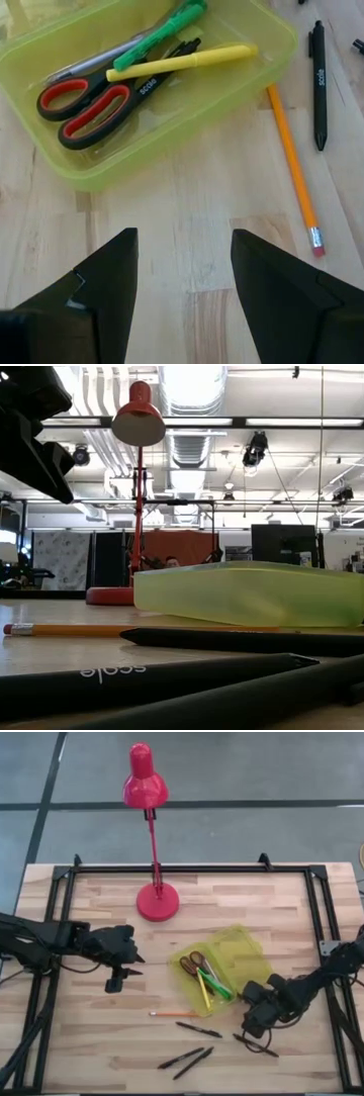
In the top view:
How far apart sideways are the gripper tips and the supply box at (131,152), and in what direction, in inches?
1.1 left
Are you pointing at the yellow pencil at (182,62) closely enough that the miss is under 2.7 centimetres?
no
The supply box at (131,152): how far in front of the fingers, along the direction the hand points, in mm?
136
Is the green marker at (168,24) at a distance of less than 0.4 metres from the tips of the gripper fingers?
yes
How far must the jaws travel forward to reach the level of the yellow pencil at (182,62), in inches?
7.6
